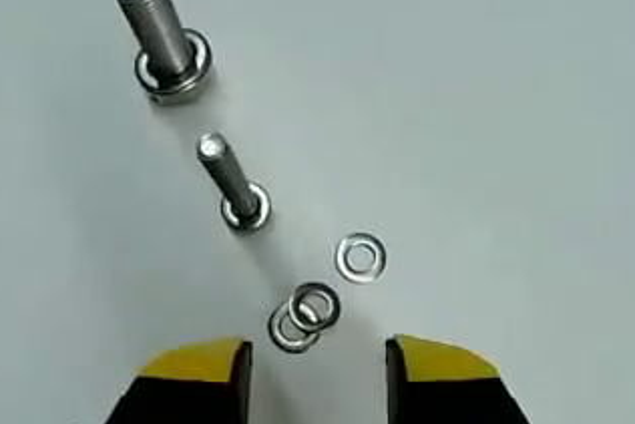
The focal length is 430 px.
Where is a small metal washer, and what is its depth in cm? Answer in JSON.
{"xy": [352, 242], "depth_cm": 16.3}
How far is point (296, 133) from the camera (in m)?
0.184
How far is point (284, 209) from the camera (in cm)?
17.0
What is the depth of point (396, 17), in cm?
21.0
